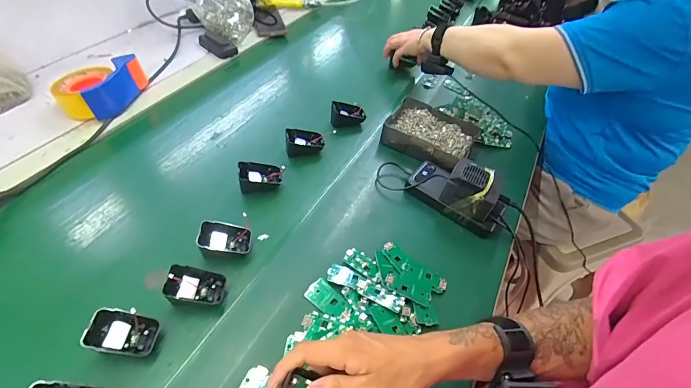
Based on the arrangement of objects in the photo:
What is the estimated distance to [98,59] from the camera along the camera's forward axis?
0.871 m

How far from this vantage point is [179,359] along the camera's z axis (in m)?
0.429

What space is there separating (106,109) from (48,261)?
0.942 ft

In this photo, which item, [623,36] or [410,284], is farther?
[623,36]

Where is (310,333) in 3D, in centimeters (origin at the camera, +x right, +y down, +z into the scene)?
(-4.2, 16.6, 44.2)

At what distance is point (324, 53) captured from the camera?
3.331ft

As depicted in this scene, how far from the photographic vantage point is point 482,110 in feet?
2.693

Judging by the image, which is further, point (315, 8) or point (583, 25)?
point (315, 8)

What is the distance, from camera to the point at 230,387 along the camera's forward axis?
0.401 m

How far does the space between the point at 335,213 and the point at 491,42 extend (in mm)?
428

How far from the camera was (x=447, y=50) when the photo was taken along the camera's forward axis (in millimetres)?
702

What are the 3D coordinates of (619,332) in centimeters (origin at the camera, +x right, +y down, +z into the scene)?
(23.9, 12.1, 32.3)

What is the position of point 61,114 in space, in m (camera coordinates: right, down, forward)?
(-0.516, -0.145, 0.673)

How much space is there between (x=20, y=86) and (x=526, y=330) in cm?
92.4

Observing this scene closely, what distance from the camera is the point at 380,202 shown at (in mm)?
614

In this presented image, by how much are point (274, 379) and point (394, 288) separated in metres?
0.217

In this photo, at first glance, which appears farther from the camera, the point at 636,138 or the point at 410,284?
the point at 636,138

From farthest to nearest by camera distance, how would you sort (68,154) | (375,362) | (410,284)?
(68,154), (410,284), (375,362)

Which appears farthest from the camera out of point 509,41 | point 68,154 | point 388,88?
point 388,88

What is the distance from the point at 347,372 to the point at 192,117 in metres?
0.589

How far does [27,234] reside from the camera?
0.625 metres

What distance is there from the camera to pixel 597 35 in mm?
647

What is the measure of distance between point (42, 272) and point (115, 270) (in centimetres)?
12.2
